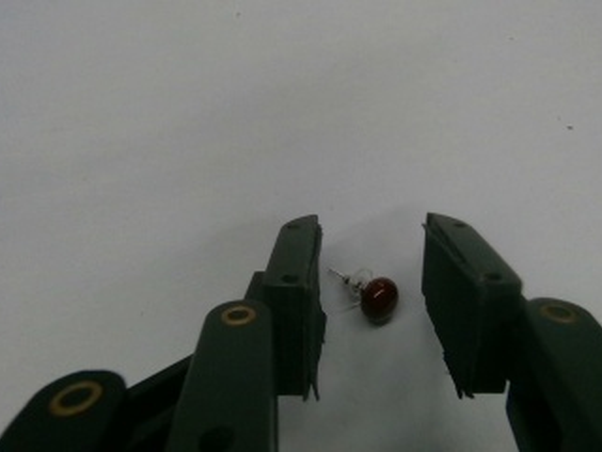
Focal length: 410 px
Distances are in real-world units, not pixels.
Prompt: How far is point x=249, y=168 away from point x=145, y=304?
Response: 5.1 centimetres.

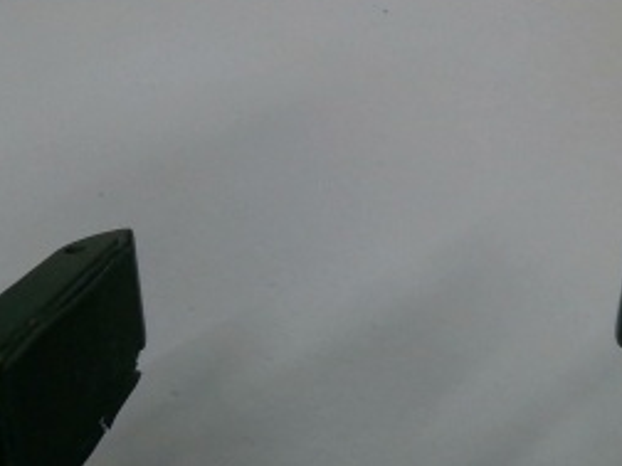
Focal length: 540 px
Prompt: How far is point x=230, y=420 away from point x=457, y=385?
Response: 5.2 centimetres.

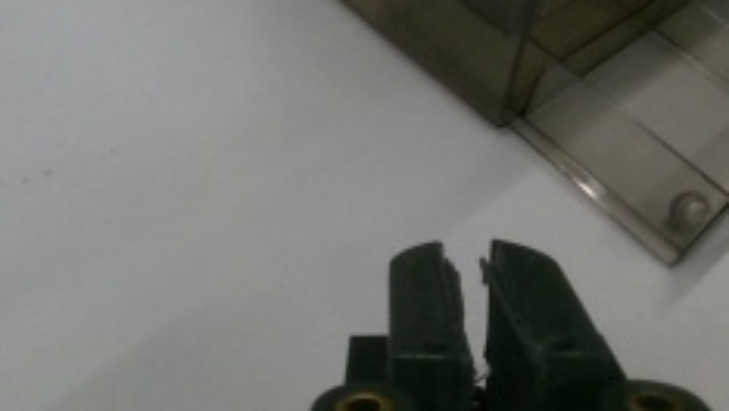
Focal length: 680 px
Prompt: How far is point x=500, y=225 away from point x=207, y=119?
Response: 9.4 centimetres.

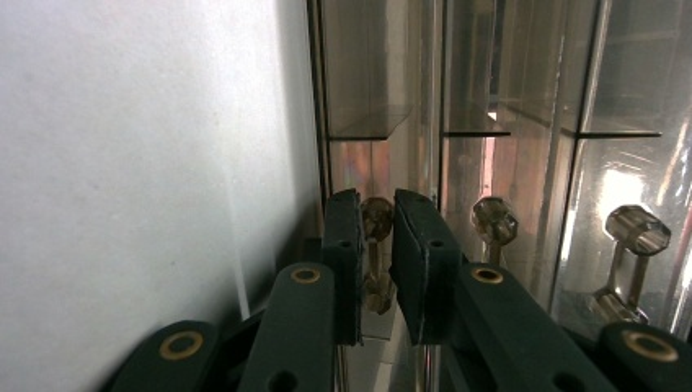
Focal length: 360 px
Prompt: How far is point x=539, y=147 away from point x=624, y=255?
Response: 3.3 centimetres.

